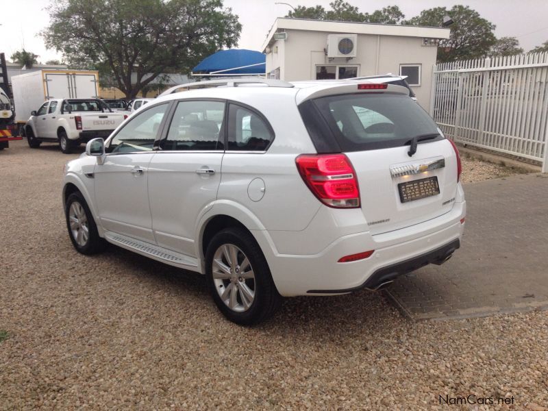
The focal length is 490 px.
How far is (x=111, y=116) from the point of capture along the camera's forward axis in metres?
15.7

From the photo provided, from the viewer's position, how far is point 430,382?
2883mm

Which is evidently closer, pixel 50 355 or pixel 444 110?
pixel 50 355

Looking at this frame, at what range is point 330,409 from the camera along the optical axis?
2.67 m

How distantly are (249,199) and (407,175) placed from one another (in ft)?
3.50

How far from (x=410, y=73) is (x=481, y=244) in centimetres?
1272

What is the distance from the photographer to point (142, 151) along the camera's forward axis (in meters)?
4.35

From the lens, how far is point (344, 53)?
51.9 ft

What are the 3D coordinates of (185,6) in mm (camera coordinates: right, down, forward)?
(-6040, -13549, 33344)

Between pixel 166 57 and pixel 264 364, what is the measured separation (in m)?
34.5

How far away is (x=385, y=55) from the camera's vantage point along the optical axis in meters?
16.8

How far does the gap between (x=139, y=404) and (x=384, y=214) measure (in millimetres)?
1840

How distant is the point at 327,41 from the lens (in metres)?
16.0

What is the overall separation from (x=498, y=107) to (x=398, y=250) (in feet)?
28.8

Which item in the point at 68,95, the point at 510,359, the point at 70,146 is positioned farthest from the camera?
the point at 68,95

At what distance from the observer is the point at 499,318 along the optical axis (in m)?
3.61

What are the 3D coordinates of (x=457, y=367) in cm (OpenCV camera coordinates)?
(114, 100, 303)

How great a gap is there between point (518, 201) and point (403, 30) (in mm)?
11011

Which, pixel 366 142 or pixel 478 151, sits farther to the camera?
pixel 478 151

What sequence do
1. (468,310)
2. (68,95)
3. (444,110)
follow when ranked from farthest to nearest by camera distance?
1. (68,95)
2. (444,110)
3. (468,310)

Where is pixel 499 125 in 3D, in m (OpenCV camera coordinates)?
(4.87, -1.74, 10.60)

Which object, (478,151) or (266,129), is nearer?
(266,129)

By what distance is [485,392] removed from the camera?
2777 mm
